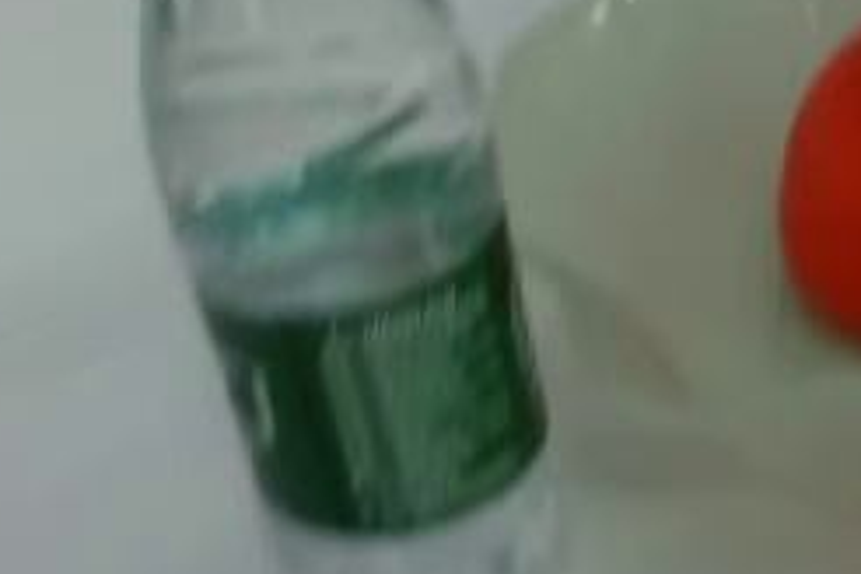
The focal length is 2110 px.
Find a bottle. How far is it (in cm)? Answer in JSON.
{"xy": [316, 131], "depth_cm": 34.9}
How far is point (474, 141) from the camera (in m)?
0.365
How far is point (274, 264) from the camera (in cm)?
36.1
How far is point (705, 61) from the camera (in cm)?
50.5
